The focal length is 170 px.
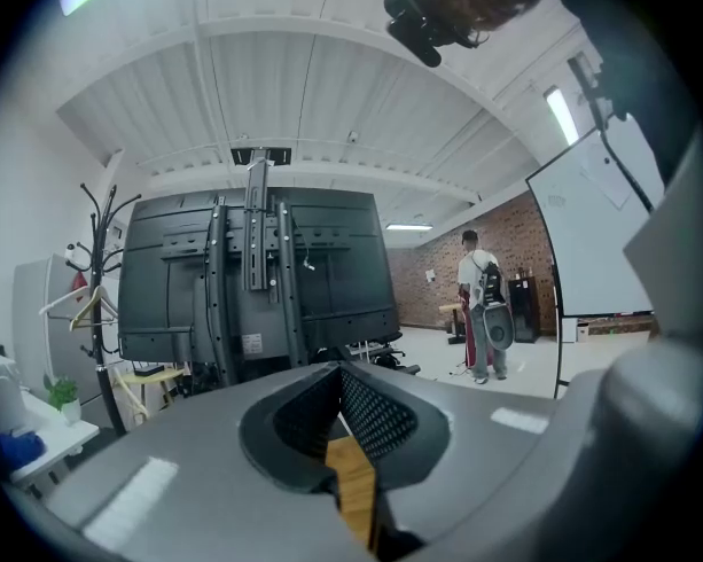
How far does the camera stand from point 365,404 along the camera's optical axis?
0.267ft

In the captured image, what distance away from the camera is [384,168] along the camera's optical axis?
2.14m

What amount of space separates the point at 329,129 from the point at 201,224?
5.655ft

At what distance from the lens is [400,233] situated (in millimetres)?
4096

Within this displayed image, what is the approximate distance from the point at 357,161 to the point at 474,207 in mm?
2727

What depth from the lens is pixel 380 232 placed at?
75.8cm

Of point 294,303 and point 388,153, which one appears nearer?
point 294,303

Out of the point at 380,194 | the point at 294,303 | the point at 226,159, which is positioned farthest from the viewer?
the point at 380,194

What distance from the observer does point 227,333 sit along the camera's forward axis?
0.39m

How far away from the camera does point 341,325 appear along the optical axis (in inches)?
23.03

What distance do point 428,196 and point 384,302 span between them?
3.04m

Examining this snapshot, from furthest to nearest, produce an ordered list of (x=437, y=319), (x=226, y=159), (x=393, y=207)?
(x=437, y=319)
(x=393, y=207)
(x=226, y=159)

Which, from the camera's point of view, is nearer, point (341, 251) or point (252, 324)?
point (252, 324)

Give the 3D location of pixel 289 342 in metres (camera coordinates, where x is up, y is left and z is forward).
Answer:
(-0.165, 0.165, 0.432)

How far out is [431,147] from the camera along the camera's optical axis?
1.79 metres

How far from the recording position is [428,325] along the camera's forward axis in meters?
4.22

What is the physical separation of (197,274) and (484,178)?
387.7 cm

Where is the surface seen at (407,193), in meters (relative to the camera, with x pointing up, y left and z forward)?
(1.513, -0.981, 2.742)

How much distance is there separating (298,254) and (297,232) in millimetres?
72

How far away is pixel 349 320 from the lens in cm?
59.9

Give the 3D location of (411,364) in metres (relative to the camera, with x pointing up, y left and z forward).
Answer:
(-1.280, -0.926, 2.458)

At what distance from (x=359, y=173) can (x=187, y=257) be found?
7.052ft

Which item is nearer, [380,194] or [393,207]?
[380,194]
